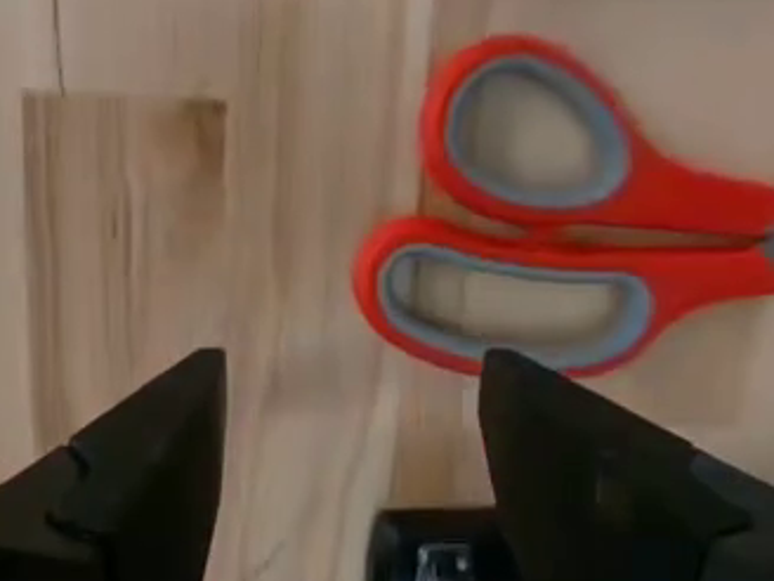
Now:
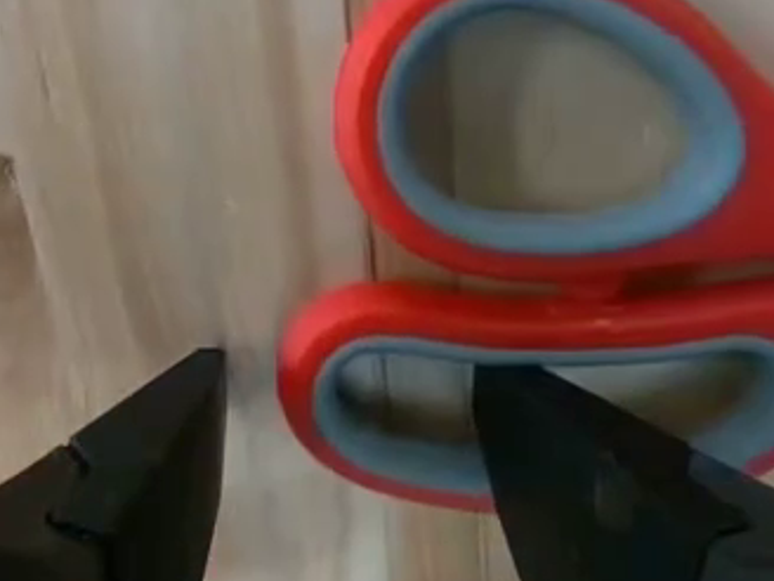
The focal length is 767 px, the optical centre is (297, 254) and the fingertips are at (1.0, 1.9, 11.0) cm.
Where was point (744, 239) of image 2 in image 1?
[625, 215]
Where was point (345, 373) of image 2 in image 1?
[395, 269]
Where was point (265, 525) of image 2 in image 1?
[322, 374]
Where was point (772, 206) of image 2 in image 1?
[641, 200]
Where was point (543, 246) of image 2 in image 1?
[523, 197]
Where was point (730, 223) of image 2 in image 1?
[618, 205]
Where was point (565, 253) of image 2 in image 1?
[531, 207]
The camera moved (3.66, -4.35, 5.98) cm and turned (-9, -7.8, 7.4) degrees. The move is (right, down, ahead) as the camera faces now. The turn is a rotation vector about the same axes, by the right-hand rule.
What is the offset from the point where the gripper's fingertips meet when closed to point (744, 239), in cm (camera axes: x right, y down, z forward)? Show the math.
In image 1: (625, 215)
Lens distortion: small
Without the rotation = (625, 215) rotated by (9, 7.8, -7.4) degrees = (751, 31)
Parallax in y = 31 − 239 = -208 px
Pixels from centre = 31 − 254 = -223 px
Depth = (focal length × move down − pixels from centre × move ahead) ÷ parallax = (767 × (-4.35) − (-223) × 5.98) ÷ (-208) = (-3336.45 − (-1333.54)) ÷ (-208) = -2002.91 ÷ (-208) = 9.6 cm
Right of the camera = (x − centre x) × depth ÷ focal length = (744 − 297) × 9.6 ÷ 767 = 5.6 cm
Down from the camera = (y − centre y) × depth ÷ focal length = (239 − 254) × 9.6 ÷ 767 = -0.2 cm
Offset = (right, down, depth) − fingertips = (5.6, -0.2, 9.6) − (1.0, 1.9, 11.0) = (4.6, -2.1, -1.4) cm
Would the fingertips close on that exact spot? no
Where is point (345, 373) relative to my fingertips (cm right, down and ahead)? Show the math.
In image 1: (395, 269)
Lens distortion: small
Without the rotation = (395, 269) rotated by (9, 7.8, -7.4) degrees = (498, 126)
Parallax in y = 126 − 373 = -247 px
Pixels from centre = 126 − 254 = -128 px
Depth = (focal length × move down − pixels from centre × move ahead) ÷ parallax = (767 × (-4.35) − (-128) × 5.98) ÷ (-247) = (-3336.45 − (-765.44)) ÷ (-247) = -2571.01 ÷ (-247) = 10.4 cm
Right of the camera = (x − centre x) × depth ÷ focal length = (345 − 297) × 10.4 ÷ 767 = 0.7 cm
Down from the camera = (y − centre y) × depth ÷ focal length = (373 − 254) × 10.4 ÷ 767 = 1.6 cm
Offset = (right, down, depth) − fingertips = (0.7, 1.6, 10.4) − (1.0, 1.9, 11.0) = (-0.3, -0.3, -0.6) cm
Would the fingertips close on that exact spot? yes
